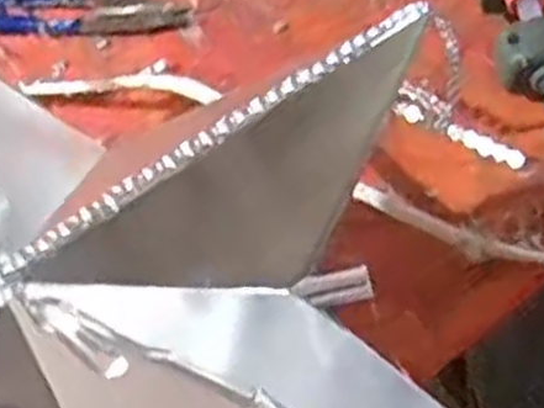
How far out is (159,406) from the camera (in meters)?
0.195

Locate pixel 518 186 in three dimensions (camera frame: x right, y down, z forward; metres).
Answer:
(0.080, -0.006, 0.312)

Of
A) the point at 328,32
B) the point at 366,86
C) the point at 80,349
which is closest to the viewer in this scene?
the point at 80,349

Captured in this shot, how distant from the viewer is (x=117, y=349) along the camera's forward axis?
0.639 feet

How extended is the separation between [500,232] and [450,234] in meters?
0.018

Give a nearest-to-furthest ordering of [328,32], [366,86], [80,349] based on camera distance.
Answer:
[80,349], [366,86], [328,32]

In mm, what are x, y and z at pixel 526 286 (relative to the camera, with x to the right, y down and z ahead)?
(79, 26, 301)

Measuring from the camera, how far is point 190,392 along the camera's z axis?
0.638 ft

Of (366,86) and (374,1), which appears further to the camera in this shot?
(374,1)

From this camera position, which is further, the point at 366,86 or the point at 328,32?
the point at 328,32

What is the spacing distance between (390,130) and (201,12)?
0.295 ft

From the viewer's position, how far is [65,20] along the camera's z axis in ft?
1.215

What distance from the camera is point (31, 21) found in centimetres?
37.1

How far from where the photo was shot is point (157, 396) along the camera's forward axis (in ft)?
0.639

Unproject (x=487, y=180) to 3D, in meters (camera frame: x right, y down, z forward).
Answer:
(0.071, -0.008, 0.315)

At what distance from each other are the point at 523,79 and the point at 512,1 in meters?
0.036

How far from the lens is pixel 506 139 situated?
325mm

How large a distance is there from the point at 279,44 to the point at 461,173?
86 millimetres

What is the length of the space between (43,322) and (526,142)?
0.189m

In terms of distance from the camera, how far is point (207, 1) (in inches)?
14.58

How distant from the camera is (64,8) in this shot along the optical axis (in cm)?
37.3

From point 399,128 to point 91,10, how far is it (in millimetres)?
129
